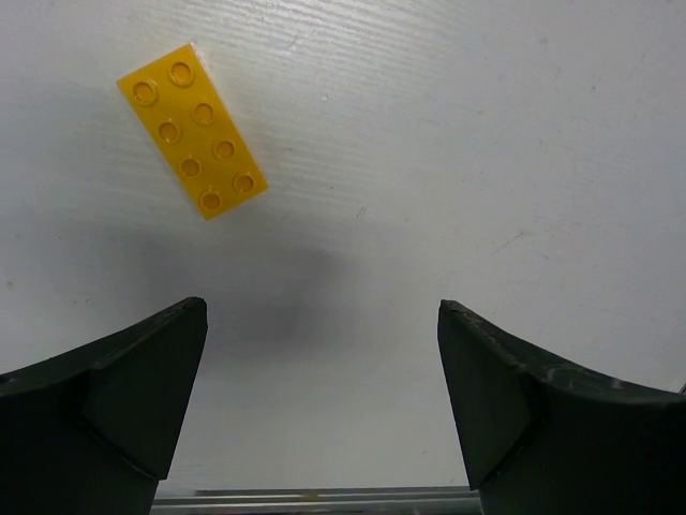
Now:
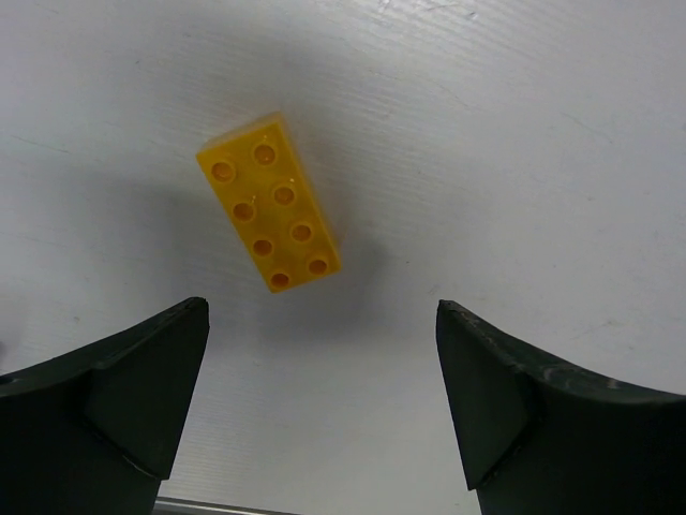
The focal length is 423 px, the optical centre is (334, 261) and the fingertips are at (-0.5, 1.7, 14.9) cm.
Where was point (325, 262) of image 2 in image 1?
[251, 178]
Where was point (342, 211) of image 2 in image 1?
[262, 135]
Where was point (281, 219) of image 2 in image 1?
[205, 139]
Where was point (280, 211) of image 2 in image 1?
[203, 132]
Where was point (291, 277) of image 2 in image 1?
[221, 197]
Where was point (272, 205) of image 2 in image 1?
[195, 125]
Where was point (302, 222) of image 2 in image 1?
[225, 139]
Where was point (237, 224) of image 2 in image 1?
[162, 146]
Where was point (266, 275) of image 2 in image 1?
[196, 196]
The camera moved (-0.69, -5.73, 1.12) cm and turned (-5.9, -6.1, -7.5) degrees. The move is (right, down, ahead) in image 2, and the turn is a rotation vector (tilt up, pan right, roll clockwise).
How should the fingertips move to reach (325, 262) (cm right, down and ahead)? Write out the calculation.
Same point in image 1: (251, 178)
Lens distortion: small
With the camera's turn undone = (251, 178) rotated by (5.9, 6.1, 7.5) degrees = (310, 126)
Parallax in y = 126 - 262 = -136 px
Pixels from centre = 126 - 261 = -135 px
Depth = (focal length * move down - pixels from centre * move ahead) / parallax = (423 * (-5.73) - (-135) * 1.12) / (-136) = (-2423.79 - (-151.2)) / (-136) = -2272.59 / (-136) = 16.7 cm
Right of the camera = (x - centre x) * depth / focal length = (325 - 334) * 16.7 / 423 = -0.4 cm
Down from the camera = (y - centre y) * depth / focal length = (262 - 261) * 16.7 / 423 = 0.0 cm
Offset = (right, down, depth) - fingertips = (-0.4, 0.0, 16.7) - (-0.5, 1.7, 14.9) = (0.1, -1.7, 1.8) cm
Would the fingertips close on that exact spot? no
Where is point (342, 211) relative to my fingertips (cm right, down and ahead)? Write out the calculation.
Same point in image 1: (262, 135)
Lens distortion: small
With the camera's turn undone = (262, 135) rotated by (5.9, 6.1, 7.5) degrees = (326, 82)
Parallax in y = 82 - 211 = -129 px
Pixels from centre = 82 - 261 = -179 px
Depth = (focal length * move down - pixels from centre * move ahead) / parallax = (423 * (-5.73) - (-179) * 1.12) / (-129) = (-2423.79 - (-200.48)) / (-129) = -2223.31 / (-129) = 17.2 cm
Right of the camera = (x - centre x) * depth / focal length = (342 - 334) * 17.2 / 423 = 0.3 cm
Down from the camera = (y - centre y) * depth / focal length = (211 - 261) * 17.2 / 423 = -2.0 cm
Offset = (right, down, depth) - fingertips = (0.3, -2.0, 17.2) - (-0.5, 1.7, 14.9) = (0.8, -3.7, 2.3) cm
Would the fingertips close on that exact spot? no
